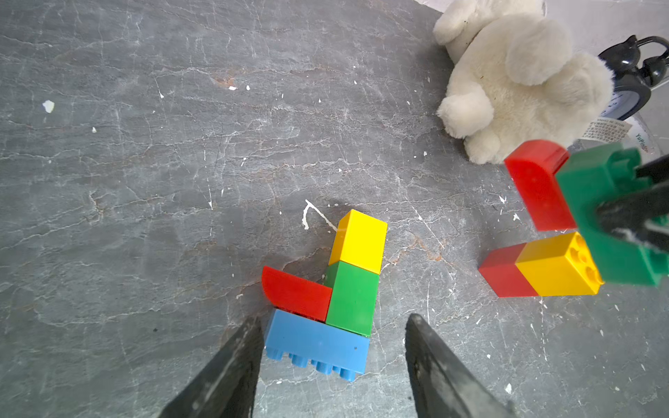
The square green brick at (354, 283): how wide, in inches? 1.2 in
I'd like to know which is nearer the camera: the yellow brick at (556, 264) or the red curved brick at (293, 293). The red curved brick
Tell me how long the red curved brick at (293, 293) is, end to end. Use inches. 1.7 in
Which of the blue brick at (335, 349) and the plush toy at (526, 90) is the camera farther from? The plush toy
